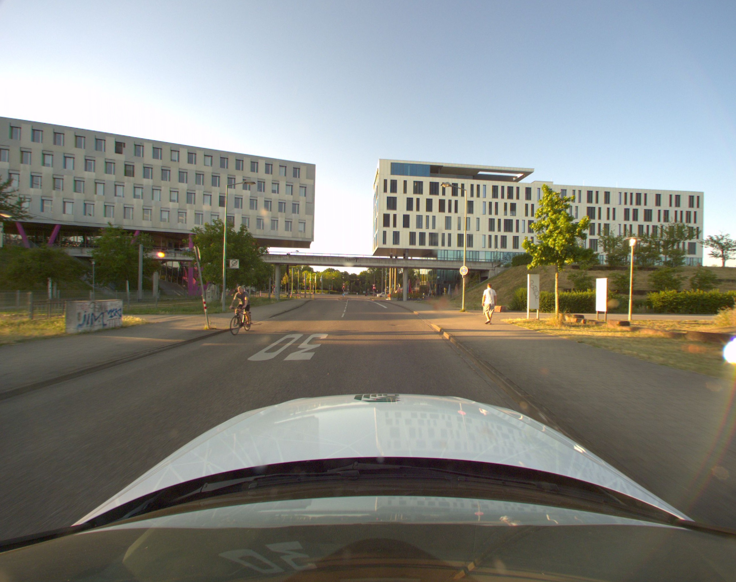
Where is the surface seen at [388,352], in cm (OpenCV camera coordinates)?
(37, 154, 677)

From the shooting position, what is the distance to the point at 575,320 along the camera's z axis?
39.2 ft

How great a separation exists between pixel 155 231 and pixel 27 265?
99.8ft

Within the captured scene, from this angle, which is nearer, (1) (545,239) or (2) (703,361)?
(2) (703,361)

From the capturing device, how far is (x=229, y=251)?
75.9ft

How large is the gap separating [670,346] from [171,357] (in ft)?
40.3

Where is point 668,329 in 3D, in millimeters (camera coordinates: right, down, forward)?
(10943, 1478, 10203)

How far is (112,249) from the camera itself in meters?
31.6

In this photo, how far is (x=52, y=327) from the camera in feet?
29.9

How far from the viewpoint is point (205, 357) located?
258 inches

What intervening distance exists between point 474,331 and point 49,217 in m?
68.1

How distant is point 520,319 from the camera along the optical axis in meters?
13.0

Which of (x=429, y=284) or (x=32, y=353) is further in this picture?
(x=429, y=284)

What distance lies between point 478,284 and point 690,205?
199 ft

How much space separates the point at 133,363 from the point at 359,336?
586cm

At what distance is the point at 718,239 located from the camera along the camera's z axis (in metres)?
43.7

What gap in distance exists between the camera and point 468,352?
6473 mm

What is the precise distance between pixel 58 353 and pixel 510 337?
37.4ft

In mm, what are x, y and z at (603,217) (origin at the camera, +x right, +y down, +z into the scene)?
(49982, -15292, 59688)

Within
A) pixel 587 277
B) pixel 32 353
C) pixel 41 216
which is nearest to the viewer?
pixel 32 353

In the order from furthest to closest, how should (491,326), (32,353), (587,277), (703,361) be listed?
(587,277), (491,326), (32,353), (703,361)

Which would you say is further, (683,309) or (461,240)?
(461,240)

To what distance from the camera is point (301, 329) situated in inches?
444
